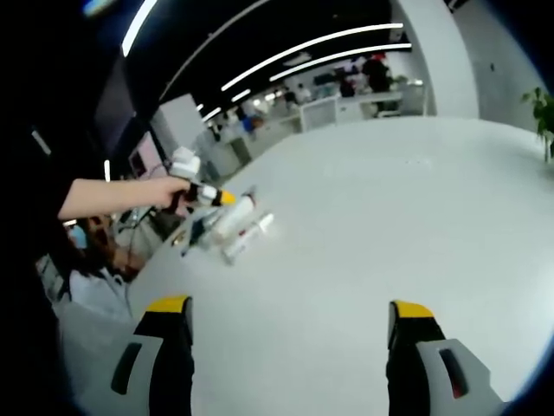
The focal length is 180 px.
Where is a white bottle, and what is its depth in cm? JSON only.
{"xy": [256, 229], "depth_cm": 33.3}
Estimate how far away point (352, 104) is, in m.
1.840
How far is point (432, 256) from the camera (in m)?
0.174
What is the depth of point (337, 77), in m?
3.719
